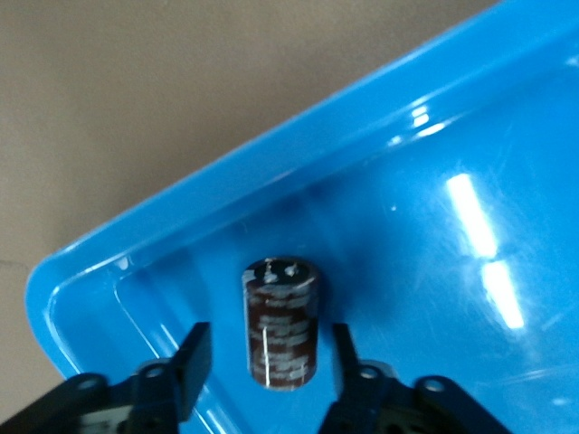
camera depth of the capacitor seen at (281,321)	0.129 meters
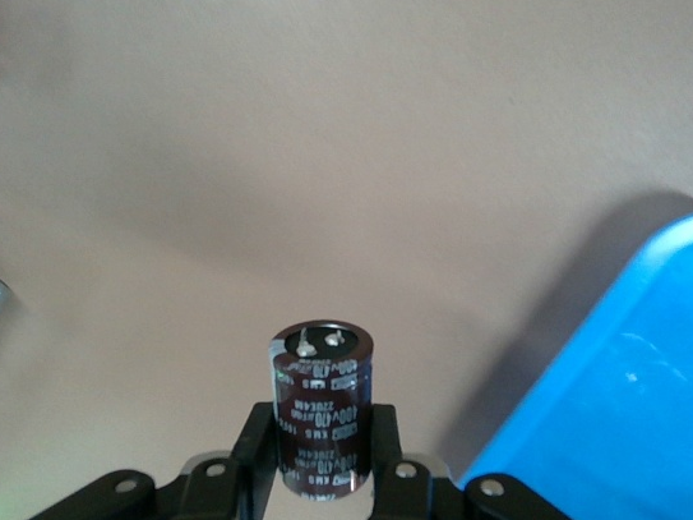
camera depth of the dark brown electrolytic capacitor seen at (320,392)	0.135 meters
